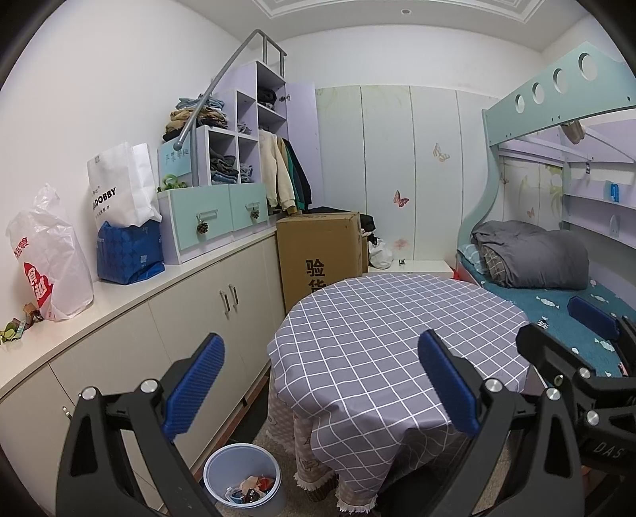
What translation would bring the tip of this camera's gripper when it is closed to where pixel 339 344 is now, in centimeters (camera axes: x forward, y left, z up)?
(31.6, -3.8, -11.6)

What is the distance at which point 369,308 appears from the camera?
22.69 inches

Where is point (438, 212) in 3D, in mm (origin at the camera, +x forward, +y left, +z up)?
(1762, -943, 423)

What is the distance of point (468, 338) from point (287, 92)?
2093 millimetres

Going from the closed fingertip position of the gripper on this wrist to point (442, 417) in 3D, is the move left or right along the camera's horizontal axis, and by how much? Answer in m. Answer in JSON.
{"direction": "right", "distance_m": 0.163}

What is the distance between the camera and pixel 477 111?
1385 millimetres

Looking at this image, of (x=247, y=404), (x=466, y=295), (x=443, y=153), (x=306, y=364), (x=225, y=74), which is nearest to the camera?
(x=306, y=364)

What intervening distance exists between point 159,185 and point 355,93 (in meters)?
1.610

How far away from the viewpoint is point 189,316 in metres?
0.766

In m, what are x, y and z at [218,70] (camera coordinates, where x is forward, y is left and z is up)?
(1.311, 0.780, 1.494)

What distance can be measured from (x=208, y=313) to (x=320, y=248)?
0.707 meters

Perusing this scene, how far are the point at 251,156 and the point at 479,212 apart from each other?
1.745 metres

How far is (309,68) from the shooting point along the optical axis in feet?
5.355

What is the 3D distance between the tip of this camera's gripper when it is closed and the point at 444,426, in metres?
0.269

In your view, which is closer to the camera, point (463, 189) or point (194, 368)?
point (194, 368)

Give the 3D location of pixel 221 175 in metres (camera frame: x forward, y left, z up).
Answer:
(1.065, 0.480, 0.437)

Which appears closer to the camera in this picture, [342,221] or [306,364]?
[306,364]

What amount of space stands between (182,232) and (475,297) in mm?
1020

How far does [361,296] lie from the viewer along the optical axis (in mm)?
644

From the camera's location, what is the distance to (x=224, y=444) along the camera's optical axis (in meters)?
0.831

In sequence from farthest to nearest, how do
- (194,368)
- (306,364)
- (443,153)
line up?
(443,153) > (306,364) > (194,368)

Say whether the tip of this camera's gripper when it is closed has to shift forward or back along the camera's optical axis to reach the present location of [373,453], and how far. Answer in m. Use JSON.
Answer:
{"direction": "forward", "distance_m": 0.143}

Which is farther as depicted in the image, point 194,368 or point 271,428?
point 271,428

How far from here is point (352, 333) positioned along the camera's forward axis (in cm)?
48.1

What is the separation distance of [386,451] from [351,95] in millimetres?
2149

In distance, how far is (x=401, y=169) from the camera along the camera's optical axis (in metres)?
1.738

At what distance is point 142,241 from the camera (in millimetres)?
696
